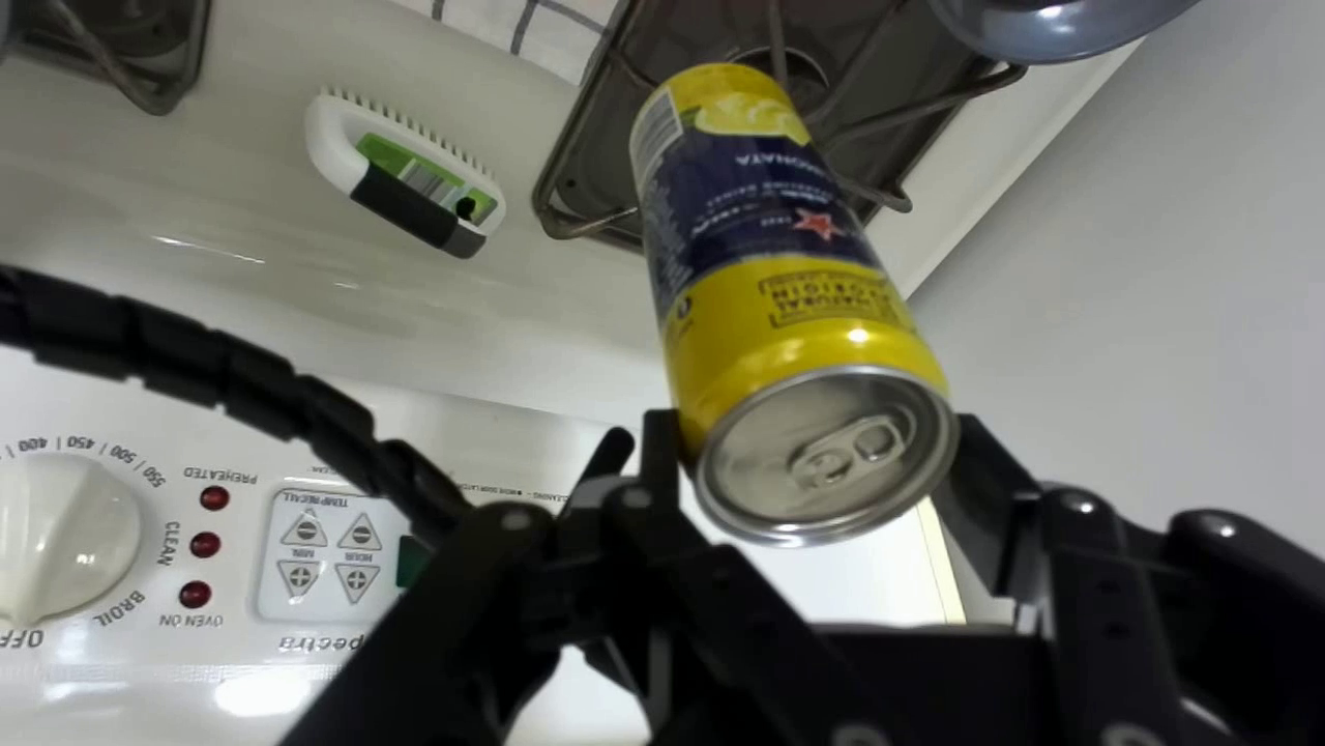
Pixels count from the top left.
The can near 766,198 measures 0.048m across.
